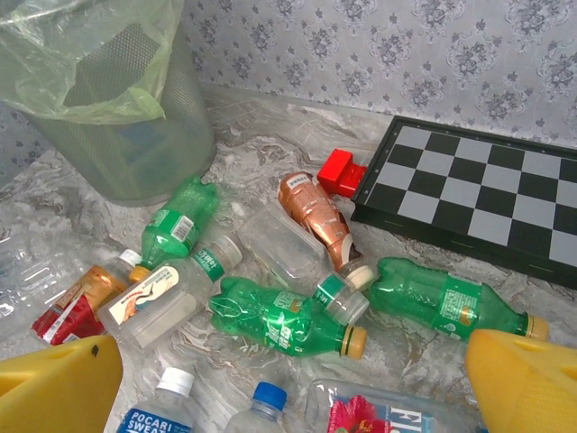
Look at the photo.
[request] Would the left-right distance between the green bottle at 283,320 and the Pocari Sweat bottle at 163,414 start shrinking if the green bottle at 283,320 rolled toward the left of the picture?
[reply] yes
[request] An instruction says 'move ___ from the brown bottle at 303,198 to reach the Pocari Sweat bottle at 163,414' in the camera's view. Which word would make it wrong, left or right?
[reply] right
[request] Shifting my gaze from the blue label at 137,419 to the green bottle at 283,320 in this shot, do my eyes move right or left?
[reply] right
[request] To drag the bin at 99,72 toward the centre of the photo, which way should it be pulled, left or right?
[reply] right
